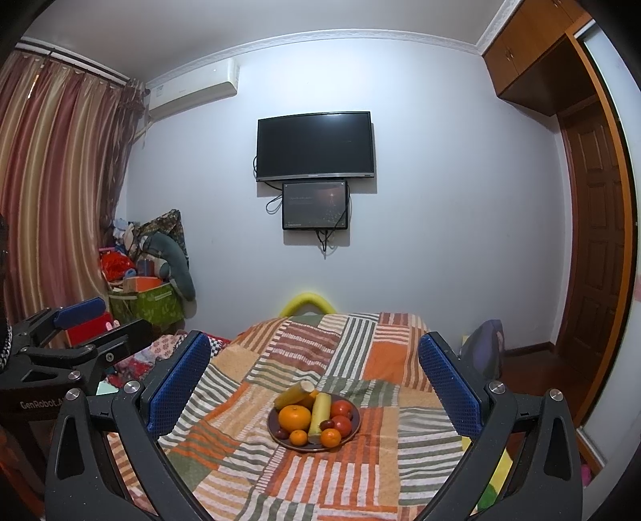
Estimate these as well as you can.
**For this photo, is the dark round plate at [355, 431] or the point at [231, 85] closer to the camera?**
The dark round plate at [355, 431].

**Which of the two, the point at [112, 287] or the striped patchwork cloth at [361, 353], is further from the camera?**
The point at [112, 287].

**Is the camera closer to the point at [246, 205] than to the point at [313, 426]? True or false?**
False.

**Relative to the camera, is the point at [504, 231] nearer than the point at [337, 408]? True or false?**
False.

